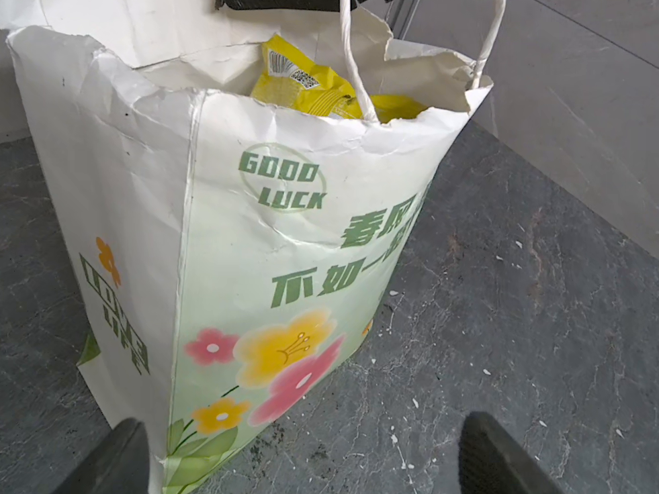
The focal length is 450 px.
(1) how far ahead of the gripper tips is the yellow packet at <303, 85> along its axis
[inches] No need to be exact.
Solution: approx. 9 in
